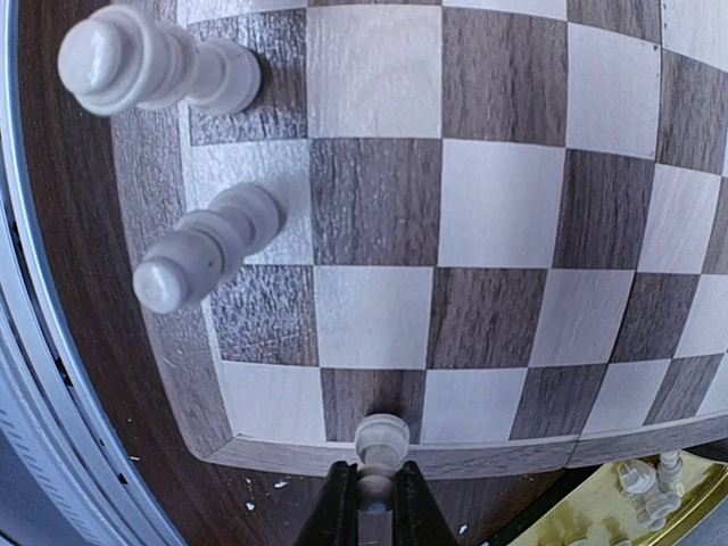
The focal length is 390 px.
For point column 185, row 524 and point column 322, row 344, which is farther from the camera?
Point column 185, row 524, by depth.
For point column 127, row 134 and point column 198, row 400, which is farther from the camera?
Point column 198, row 400, by depth.
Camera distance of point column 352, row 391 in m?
Estimated at 0.108 m.
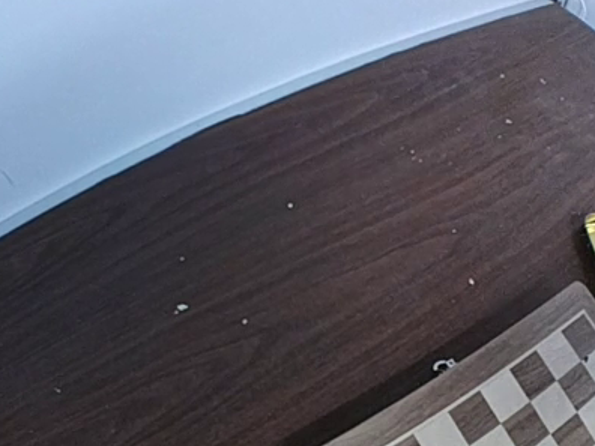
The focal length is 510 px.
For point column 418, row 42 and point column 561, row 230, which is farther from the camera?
Point column 418, row 42, by depth.
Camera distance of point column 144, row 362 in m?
Estimated at 0.384 m.
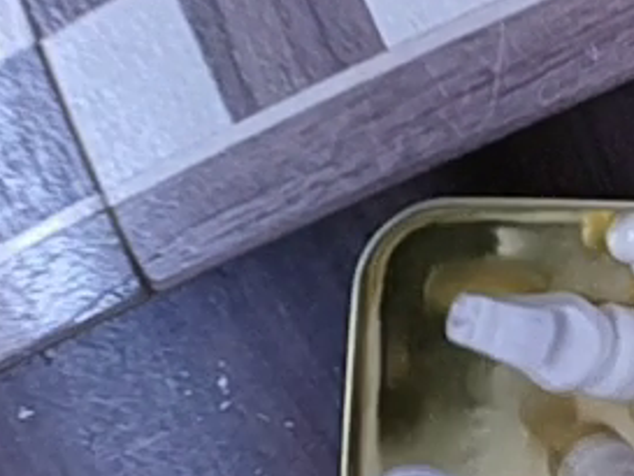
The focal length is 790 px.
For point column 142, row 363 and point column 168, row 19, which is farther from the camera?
Point column 142, row 363, by depth.
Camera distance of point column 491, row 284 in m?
Estimated at 0.156 m.
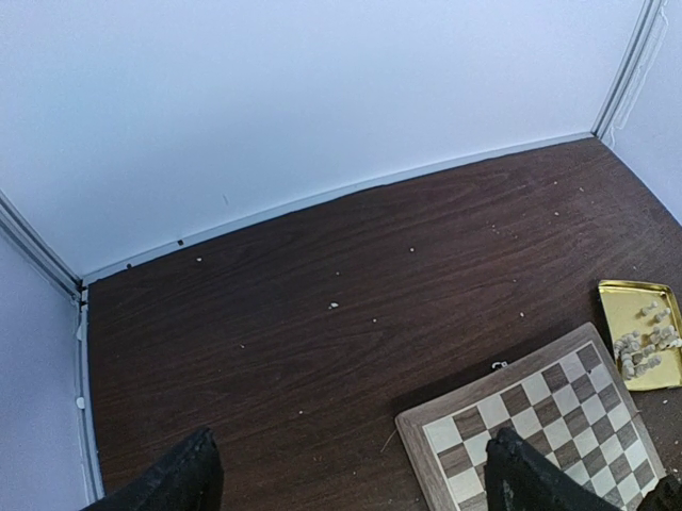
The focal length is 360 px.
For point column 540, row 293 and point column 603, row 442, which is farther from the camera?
Point column 540, row 293, by depth.
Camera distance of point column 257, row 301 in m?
Estimated at 0.460 m.
